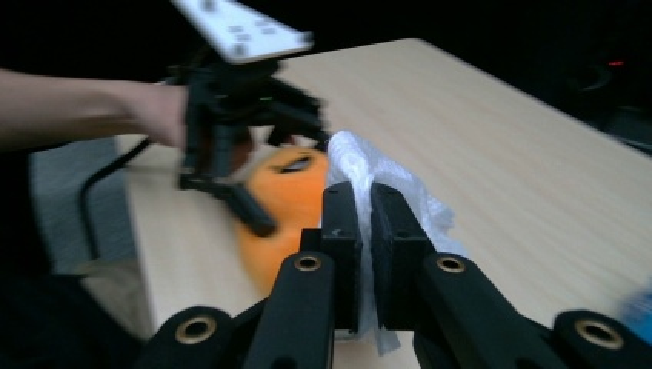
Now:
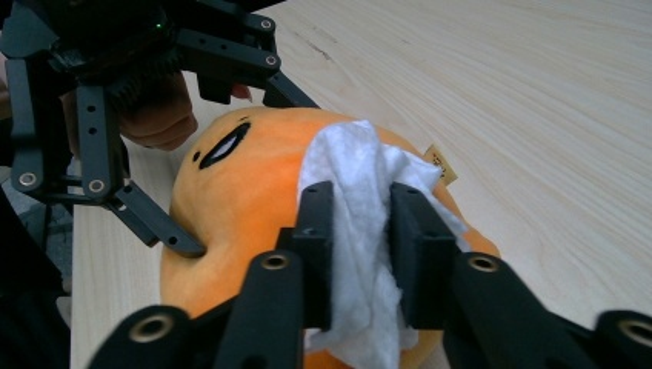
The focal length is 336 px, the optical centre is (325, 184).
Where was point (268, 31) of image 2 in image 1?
[316, 105]
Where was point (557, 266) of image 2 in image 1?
hidden
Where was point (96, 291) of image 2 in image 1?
[164, 263]
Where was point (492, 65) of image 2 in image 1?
[443, 138]
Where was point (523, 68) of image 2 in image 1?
[462, 143]
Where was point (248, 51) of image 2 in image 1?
[306, 120]
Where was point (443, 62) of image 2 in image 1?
[410, 130]
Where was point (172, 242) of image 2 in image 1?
[262, 227]
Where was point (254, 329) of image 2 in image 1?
on the gripper
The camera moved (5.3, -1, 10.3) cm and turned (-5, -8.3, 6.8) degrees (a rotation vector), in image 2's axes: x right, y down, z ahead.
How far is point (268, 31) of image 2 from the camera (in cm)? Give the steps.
Same point in image 1: (316, 105)
Lens distortion: small
Without the rotation = (316, 105) rotated by (5, 8.3, -6.8) degrees = (354, 72)
Disparity in x = 354 − 268 = 86 px
Pixels from centre = 354 − 325 = 29 px
Depth = (focal length × move right − pixels from centre × move ahead) / disparity = (336 × 5.3 − 29 × 10.3) / 86 = (1780.8 − 298.7) / 86 = 1482.1 / 86 = 17.2 cm
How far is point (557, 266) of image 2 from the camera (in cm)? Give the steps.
Same point in image 1: hidden, so can't triangulate
Depth by eye ≈ 17.4 cm
